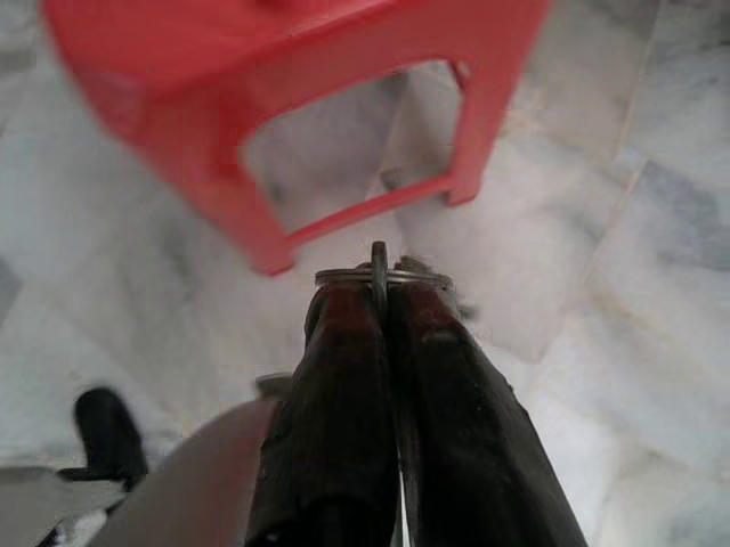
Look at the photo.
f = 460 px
The scene depth at point (29, 442) is 64.0 cm.
Point (140, 253) sits 64.9 cm from the camera.
The distance between the lens and point (654, 318) is 63.7 cm.
The image puts point (595, 94) at a depth of 65.4 cm.
Taking depth into account, point (29, 442) and point (627, 286) are 87.2 cm apart.
Along the camera's viewing axis, point (627, 286) is 63.9 cm out.
